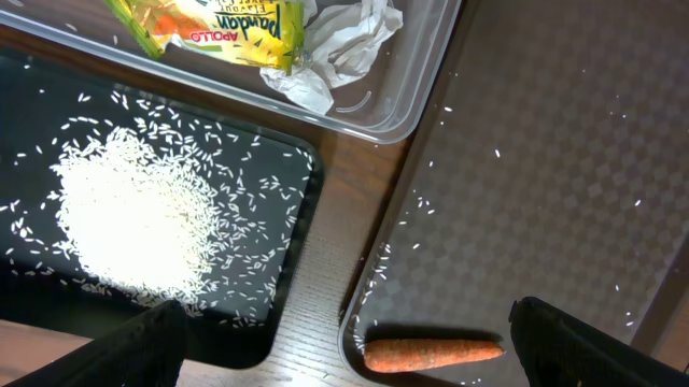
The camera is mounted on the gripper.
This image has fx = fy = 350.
how far till the fingertips are even with the black tray seen at x=41, y=87
In inches, please. Answer in JSON. Answer: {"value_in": 7.7}
Along the gripper's pointing direction, how far is the fingertip plane from the carrot seen at x=391, y=355 in inches? Answer in JSON. Answer: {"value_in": 5.6}
Gripper frame: the black tray seen at x=41, y=87's up/down offset from the tool axis in inches? Answer in JSON. Use signs: + is up. Answer: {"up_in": 1.2}
Estimate how far the carrot seen at x=391, y=355 sits to the left or right of the gripper tips. In inches, please. Answer in JSON. Use signs: + is right. Answer: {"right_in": 1.6}
